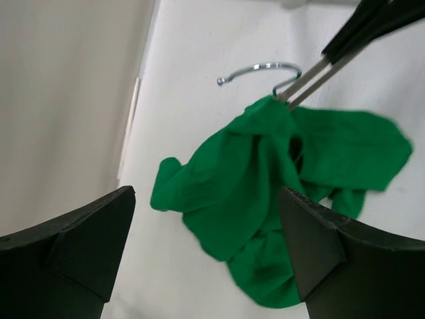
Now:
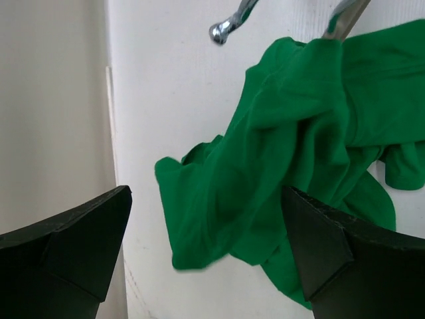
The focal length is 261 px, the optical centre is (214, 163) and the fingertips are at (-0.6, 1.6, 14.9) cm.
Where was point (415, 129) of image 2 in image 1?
[352, 181]
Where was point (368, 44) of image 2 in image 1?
[333, 117]
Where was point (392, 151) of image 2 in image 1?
[337, 193]
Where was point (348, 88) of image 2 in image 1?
[314, 142]
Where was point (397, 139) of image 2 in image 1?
[340, 184]
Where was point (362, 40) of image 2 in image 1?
[330, 113]
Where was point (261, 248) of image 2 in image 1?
[228, 246]
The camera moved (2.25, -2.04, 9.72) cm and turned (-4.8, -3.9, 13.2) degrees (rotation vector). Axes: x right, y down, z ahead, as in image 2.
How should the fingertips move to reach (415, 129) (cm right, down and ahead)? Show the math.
In image 1: (352, 181)
Lens distortion: small
Corrected for the turn = (352, 181) rotated by (4.8, 3.9, -13.2) degrees = (374, 124)
Disparity in x = 374 - 415 = -41 px
Pixels from centre = 374 - 214 = 160 px
Depth = (focal length · move right - pixels from centre · move ahead) / disparity = (261 · 2.25 - 160 · 9.72) / (-41) = (587.25 - 1555.2) / (-41) = -967.95 / (-41) = 23.6 cm
Right of the camera ≈ 18.4 cm
Down from the camera ≈ -3.1 cm
From the fingertips = (right, down, depth) - fingertips = (18.4, -3.1, 23.6) - (-0.6, 1.6, 14.9) = (19.0, -4.7, 8.7) cm
Would the fingertips close on that exact spot? no
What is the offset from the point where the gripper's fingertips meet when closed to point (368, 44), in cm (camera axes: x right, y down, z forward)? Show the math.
In image 1: (333, 117)
Lens distortion: small
Corrected for the turn = (333, 117) rotated by (4.8, 3.9, -13.2) degrees = (341, 62)
Disparity in x = 341 - 368 = -27 px
Pixels from centre = 341 - 214 = 127 px
Depth = (focal length · move right - pixels from centre · move ahead) / disparity = (261 · 2.25 - 127 · 9.72) / (-27) = (587.25 - 1234.44) / (-27) = -647.19 / (-27) = 24.0 cm
Right of the camera ≈ 14.4 cm
Down from the camera ≈ -11.1 cm
From the fingertips = (right, down, depth) - fingertips = (14.4, -11.1, 24.0) - (-0.6, 1.6, 14.9) = (15.0, -12.7, 9.1) cm
Would the fingertips close on that exact spot? no
